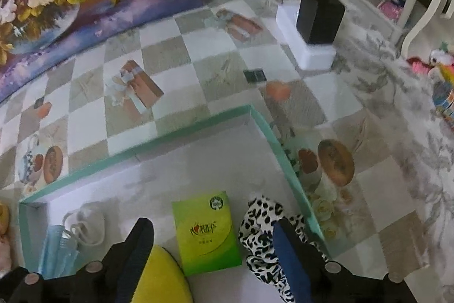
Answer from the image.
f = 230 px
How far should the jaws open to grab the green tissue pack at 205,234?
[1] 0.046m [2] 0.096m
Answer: [1] 0.046m
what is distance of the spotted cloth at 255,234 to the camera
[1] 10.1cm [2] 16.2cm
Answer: [2] 16.2cm
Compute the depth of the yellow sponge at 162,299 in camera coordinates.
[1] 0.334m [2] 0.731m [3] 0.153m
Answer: [3] 0.153m
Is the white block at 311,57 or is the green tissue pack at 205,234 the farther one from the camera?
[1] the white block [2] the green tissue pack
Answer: [1] the white block
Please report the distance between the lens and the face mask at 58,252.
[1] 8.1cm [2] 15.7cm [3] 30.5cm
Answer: [2] 15.7cm
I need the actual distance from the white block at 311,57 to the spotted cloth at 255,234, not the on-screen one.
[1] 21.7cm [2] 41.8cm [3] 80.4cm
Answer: [1] 21.7cm
